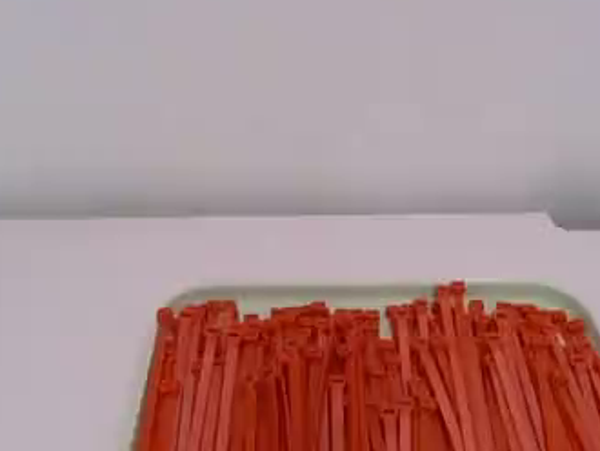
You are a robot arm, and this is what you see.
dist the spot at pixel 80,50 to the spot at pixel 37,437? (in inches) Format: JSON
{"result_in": 11.6}

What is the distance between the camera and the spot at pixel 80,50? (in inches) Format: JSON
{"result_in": 20.7}

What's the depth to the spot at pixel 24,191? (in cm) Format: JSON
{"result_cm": 57.3}

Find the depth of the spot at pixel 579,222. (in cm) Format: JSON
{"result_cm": 57.3}

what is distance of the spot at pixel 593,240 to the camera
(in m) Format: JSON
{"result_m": 0.533}

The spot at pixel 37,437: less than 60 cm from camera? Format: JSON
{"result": true}

